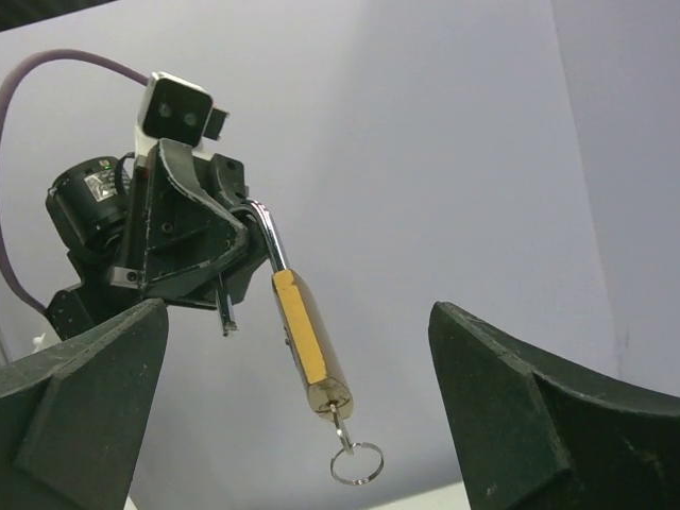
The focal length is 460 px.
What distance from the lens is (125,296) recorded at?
33.0 centimetres

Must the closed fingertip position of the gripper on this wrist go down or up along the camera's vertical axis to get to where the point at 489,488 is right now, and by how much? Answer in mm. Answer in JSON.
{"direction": "down", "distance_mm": 34}

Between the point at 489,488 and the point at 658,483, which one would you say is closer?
the point at 658,483

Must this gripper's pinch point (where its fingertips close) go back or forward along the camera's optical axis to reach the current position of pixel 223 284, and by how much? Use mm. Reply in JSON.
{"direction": "forward", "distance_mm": 92}

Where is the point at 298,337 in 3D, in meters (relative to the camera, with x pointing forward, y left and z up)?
(0.177, 0.016, -0.032)

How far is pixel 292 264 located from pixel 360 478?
42.1 cm

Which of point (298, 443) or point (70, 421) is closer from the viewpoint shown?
point (70, 421)

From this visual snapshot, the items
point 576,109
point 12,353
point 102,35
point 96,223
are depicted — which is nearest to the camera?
point 96,223

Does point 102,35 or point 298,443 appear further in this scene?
point 298,443

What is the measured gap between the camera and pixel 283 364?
2.608ft

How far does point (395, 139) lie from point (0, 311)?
70.1 centimetres

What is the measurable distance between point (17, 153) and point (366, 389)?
2.265 feet

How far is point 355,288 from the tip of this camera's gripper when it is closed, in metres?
0.64

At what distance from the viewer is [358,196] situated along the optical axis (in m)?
0.77

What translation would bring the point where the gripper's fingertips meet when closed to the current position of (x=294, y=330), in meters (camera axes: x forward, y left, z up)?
(0.029, 0.004, -0.011)

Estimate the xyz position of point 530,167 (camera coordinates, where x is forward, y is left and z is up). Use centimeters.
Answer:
(79.9, -32.0, 14.8)

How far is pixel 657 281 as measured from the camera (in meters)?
0.73

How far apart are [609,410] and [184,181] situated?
24.2cm

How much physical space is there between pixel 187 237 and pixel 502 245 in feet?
2.21

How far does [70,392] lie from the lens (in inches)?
3.31

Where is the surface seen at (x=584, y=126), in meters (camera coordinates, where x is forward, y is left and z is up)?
(0.783, -0.401, 0.211)

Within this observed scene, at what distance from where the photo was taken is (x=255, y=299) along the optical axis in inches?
30.27

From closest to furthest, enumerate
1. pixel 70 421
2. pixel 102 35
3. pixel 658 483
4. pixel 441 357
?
pixel 658 483 → pixel 70 421 → pixel 441 357 → pixel 102 35

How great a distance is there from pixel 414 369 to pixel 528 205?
1.131 ft

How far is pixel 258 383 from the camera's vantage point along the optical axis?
0.79 metres

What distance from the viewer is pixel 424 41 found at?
74.1cm

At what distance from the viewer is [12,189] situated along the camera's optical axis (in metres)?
0.68
